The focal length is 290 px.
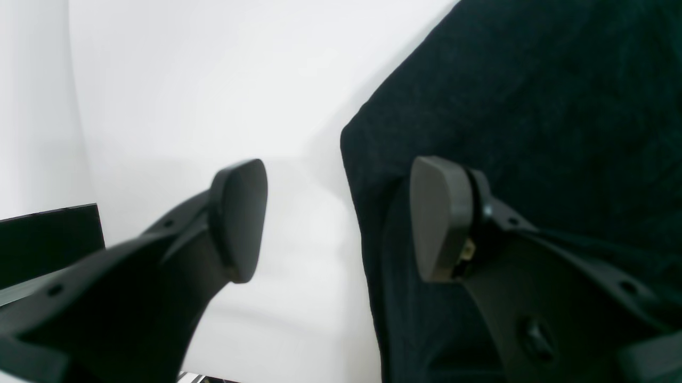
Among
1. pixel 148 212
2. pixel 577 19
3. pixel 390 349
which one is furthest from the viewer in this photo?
pixel 148 212

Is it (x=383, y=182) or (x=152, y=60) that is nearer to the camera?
(x=383, y=182)

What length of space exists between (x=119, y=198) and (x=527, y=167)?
34.8 cm

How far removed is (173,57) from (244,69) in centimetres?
7.1

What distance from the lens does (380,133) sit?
17.4cm

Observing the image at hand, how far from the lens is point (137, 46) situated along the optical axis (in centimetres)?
24.9

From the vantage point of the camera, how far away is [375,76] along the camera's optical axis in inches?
7.32

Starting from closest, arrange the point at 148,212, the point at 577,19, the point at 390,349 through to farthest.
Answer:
the point at 577,19 < the point at 390,349 < the point at 148,212

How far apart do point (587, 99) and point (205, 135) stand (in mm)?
258

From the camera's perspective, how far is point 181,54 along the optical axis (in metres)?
0.237

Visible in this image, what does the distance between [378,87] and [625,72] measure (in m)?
0.123

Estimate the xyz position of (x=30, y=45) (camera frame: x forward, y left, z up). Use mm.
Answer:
(278, 313, 148)

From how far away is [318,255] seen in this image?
0.222 m

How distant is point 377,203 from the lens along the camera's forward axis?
0.605ft

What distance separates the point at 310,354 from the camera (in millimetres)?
236

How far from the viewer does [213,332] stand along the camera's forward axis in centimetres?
27.3

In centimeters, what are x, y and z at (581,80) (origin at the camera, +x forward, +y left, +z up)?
(14.1, -11.5, 5.6)

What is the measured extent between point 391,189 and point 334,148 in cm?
5.2

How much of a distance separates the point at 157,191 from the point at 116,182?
2.15 inches

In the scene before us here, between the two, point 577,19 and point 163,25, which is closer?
point 577,19

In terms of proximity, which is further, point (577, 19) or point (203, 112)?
point (203, 112)

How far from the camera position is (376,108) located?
0.567ft

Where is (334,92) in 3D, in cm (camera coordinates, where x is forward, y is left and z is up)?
(19.8, 0.8, 7.0)
